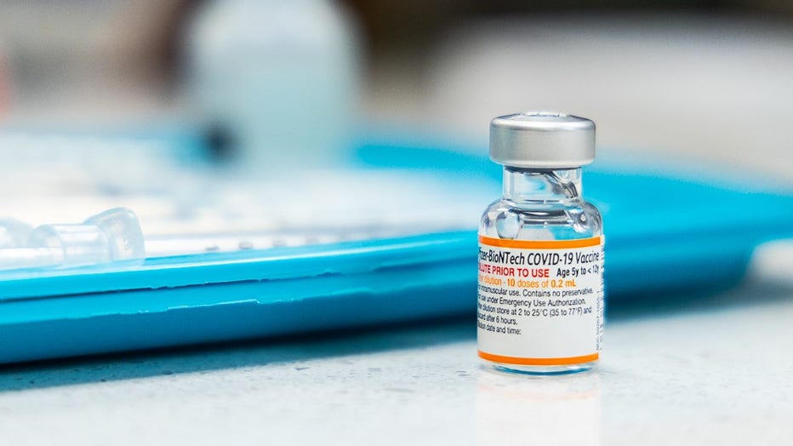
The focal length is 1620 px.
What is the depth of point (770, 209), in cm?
26.4
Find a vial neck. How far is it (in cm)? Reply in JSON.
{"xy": [541, 185], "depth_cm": 21.8}
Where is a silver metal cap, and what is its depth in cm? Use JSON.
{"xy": [542, 140], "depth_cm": 20.9}
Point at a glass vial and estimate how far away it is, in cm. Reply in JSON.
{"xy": [541, 250], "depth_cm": 20.9}
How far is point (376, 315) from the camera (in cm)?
23.2
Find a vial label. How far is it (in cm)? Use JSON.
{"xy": [540, 300], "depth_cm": 21.0}
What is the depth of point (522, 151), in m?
0.210
